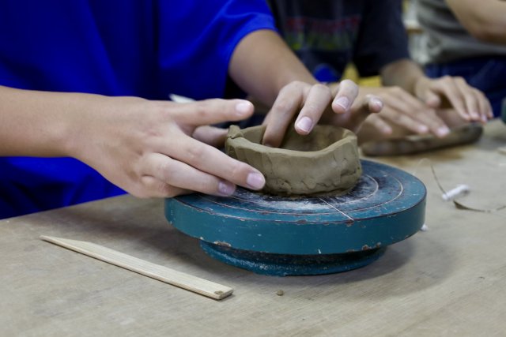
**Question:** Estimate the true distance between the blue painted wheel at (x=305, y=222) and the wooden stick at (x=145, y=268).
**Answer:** Around 13.8 cm, point to point.

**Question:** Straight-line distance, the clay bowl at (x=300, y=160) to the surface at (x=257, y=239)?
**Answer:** I'd say 8.4 cm.

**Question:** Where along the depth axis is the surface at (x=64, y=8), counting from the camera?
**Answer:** 99.9 cm, roughly.

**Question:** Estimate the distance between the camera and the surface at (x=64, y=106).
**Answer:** Close to 81.8 cm.

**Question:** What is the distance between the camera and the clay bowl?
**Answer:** Maybe 76.8 cm.

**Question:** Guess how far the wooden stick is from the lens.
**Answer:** Estimated at 75.6 cm.

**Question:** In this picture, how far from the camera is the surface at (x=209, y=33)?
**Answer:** Around 107.5 cm.

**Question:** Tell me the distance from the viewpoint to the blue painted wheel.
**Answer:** Close to 72.0 cm.

